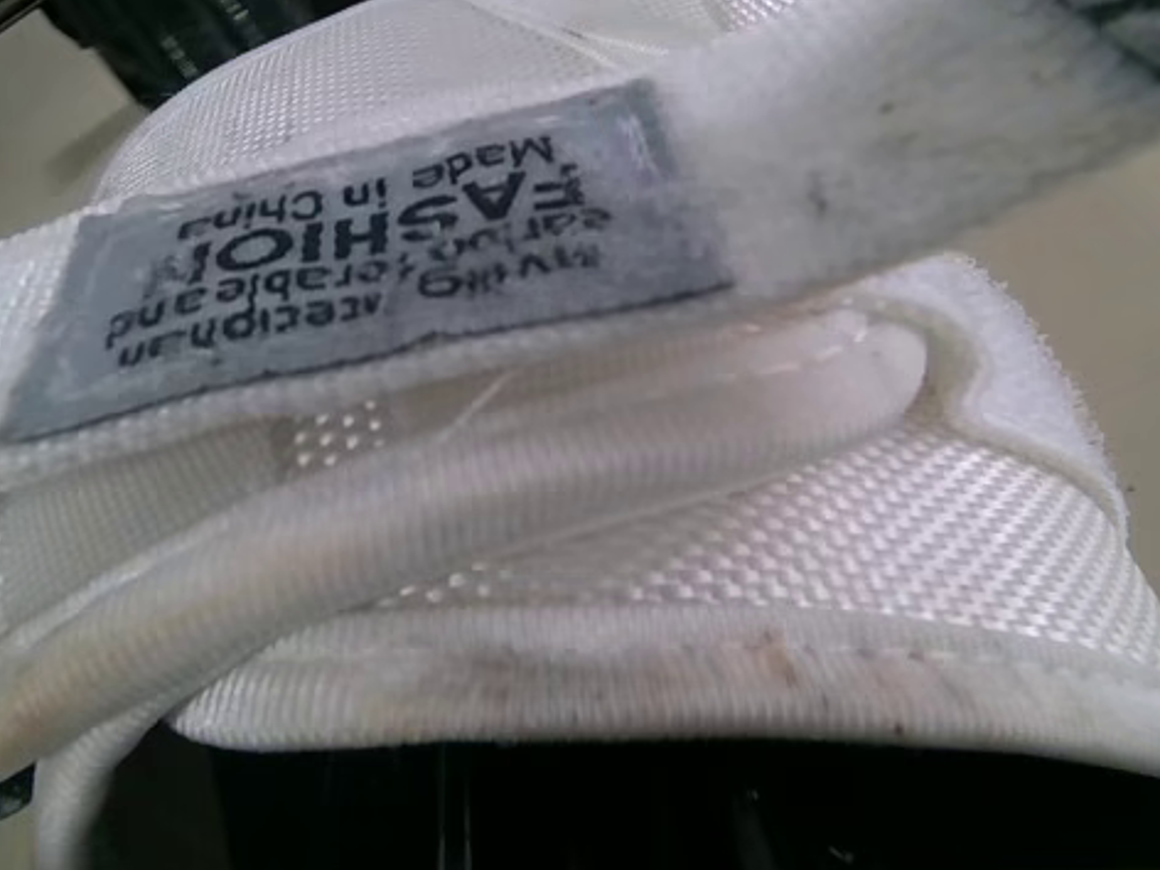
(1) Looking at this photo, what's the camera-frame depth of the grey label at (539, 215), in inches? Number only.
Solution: 2.3
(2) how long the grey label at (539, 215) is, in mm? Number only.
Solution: 43
